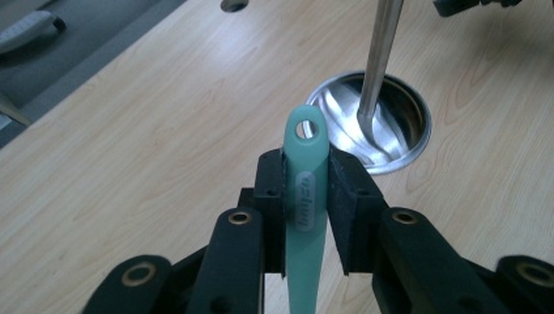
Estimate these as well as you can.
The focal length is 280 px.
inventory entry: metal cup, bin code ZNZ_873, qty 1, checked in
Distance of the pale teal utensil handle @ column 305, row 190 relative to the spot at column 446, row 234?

Approximately 231 millimetres.

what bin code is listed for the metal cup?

the bin code listed for the metal cup is ZNZ_873.

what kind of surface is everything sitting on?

a light wood-grain tabletop

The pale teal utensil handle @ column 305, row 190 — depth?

Approximately 105 millimetres.

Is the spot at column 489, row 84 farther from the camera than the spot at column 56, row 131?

No.

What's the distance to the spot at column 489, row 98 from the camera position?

I'd estimate 329 millimetres.

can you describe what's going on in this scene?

a black two-fingered gripper is holding a teal handle with a hole near its end, over a light wood-look table. just beyond it is a round, shiny metal container with a metal rod or utensil handle reaching into it. a darker floor shows in the top left corner.

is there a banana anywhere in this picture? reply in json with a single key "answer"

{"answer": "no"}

